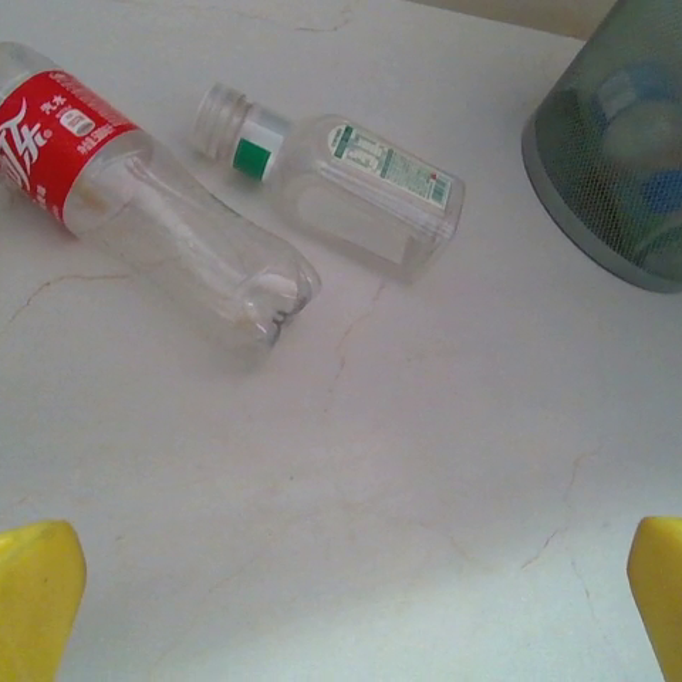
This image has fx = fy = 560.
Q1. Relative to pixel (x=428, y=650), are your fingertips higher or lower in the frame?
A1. Higher

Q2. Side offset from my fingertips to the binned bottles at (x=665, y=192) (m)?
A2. 0.218 m to the right

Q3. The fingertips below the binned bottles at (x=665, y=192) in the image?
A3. Yes

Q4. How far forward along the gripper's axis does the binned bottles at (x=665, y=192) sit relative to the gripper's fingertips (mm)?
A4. Approximately 323 mm

